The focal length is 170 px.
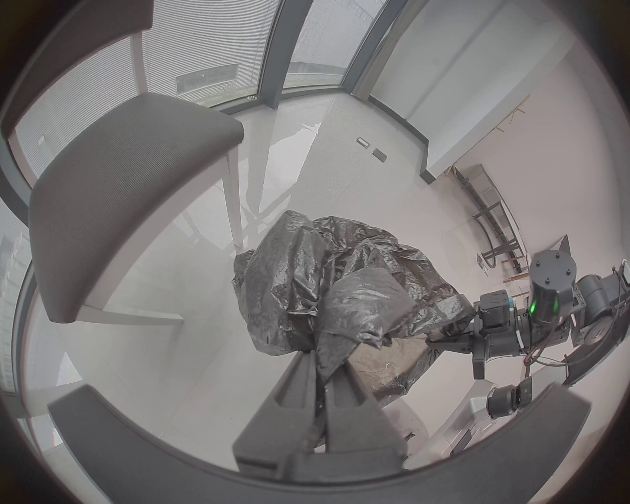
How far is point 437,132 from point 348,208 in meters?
2.211

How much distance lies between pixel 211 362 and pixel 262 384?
17.2 cm

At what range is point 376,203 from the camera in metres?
0.944

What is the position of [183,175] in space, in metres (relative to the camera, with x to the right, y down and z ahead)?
(-0.160, -0.095, 0.164)

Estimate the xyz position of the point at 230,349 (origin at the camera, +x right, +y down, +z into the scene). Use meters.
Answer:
(-0.262, 0.302, 0.456)

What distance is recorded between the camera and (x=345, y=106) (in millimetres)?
1463

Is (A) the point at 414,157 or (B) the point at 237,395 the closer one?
(B) the point at 237,395

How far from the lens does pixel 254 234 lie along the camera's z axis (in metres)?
0.624

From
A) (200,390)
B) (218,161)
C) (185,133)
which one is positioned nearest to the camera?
(185,133)

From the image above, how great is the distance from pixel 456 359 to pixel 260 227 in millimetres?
1344

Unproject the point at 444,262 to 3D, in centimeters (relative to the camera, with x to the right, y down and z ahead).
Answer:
(89.9, 6.4, 100.1)

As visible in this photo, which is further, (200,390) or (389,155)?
(389,155)

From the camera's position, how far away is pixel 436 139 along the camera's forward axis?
155.5cm

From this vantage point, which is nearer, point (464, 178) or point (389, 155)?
point (389, 155)

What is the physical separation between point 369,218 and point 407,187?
626mm

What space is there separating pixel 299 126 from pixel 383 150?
76.2cm

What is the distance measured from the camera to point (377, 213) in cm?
91.3

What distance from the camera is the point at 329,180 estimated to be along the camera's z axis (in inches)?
34.51

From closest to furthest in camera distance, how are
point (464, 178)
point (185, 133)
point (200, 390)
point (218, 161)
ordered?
1. point (185, 133)
2. point (218, 161)
3. point (200, 390)
4. point (464, 178)

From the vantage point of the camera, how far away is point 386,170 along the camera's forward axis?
1146 millimetres

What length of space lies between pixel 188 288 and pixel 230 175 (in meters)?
0.411

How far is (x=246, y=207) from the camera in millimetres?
654

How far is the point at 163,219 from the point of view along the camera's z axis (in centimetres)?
18.6
